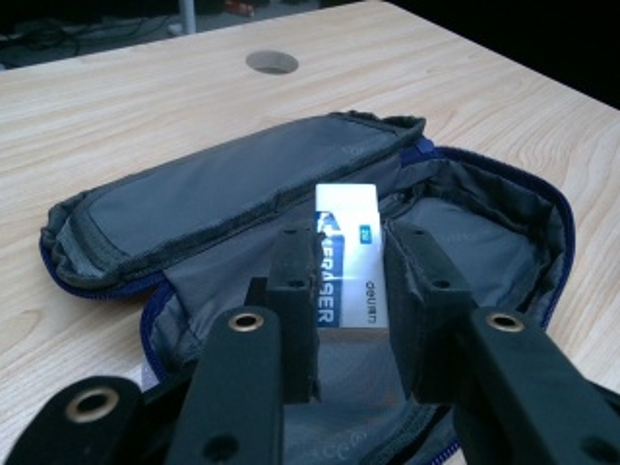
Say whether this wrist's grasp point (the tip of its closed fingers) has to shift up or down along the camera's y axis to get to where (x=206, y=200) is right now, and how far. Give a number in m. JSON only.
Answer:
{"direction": "up", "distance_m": 0.023}

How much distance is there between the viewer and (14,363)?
178 millimetres

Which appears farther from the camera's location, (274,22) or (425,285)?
(274,22)

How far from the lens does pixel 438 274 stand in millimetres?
78

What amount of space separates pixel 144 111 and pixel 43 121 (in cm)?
6.8

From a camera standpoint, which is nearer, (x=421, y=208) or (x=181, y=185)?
(x=181, y=185)

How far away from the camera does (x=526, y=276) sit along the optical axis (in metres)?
0.217

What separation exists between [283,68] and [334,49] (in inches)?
2.95

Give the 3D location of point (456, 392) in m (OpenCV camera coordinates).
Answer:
(0.026, 0.029, 0.076)

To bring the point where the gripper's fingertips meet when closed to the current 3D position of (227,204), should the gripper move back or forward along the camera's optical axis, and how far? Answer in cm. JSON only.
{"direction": "forward", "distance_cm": 8.5}

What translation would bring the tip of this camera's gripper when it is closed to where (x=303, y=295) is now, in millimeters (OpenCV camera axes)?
(-10, 4, -39)

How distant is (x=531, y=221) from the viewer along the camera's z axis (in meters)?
0.239

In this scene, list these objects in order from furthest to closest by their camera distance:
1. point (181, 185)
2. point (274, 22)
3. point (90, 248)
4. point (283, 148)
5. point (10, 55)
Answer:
point (10, 55) > point (274, 22) > point (283, 148) > point (181, 185) > point (90, 248)

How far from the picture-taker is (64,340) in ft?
0.616

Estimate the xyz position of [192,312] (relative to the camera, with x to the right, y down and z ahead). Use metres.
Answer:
(-0.053, 0.036, 0.188)

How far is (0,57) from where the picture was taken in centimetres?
161.9

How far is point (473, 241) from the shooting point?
246mm

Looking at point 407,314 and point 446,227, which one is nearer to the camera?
point 407,314

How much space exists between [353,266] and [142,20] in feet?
7.719

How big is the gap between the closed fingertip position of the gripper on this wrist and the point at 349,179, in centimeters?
11.9

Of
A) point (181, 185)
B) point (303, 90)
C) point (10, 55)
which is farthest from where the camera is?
point (10, 55)

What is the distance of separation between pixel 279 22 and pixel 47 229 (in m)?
0.364

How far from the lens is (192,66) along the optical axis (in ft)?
1.232

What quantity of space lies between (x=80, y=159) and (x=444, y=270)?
0.265m

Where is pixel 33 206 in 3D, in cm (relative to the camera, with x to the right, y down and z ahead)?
(-15.9, -1.5, 24.0)

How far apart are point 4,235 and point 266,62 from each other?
0.876 ft

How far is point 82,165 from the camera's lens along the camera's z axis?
0.267m
